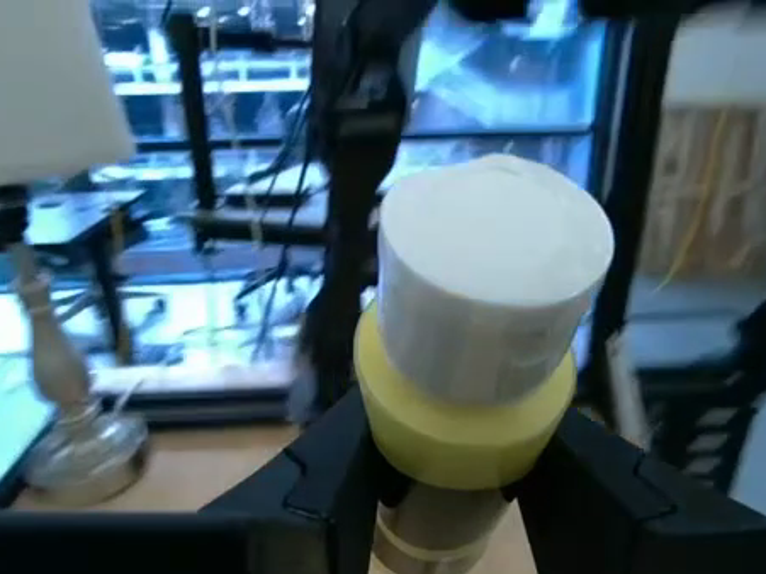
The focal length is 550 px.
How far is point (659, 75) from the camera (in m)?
0.588
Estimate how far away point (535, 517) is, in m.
0.087
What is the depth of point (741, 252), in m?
3.532
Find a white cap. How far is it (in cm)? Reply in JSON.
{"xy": [495, 230], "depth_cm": 6.2}
